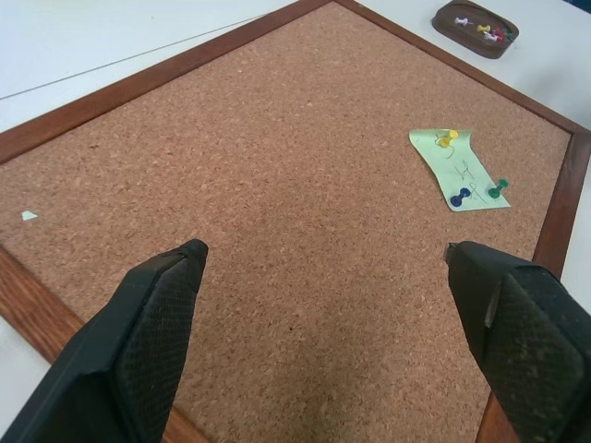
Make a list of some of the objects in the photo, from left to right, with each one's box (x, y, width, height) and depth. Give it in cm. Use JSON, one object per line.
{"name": "framed cork board", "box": [0, 0, 591, 443], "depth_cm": 17.6}
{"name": "green paper note", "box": [409, 129, 101, 82], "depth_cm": 25.7}
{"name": "brown tray", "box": [432, 0, 87, 59], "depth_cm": 39.3}
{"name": "push pin", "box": [438, 130, 21, 18], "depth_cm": 26.7}
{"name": "push pin", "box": [450, 187, 21, 21], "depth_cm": 23.4}
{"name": "push pin", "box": [488, 179, 21, 19], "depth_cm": 24.5}

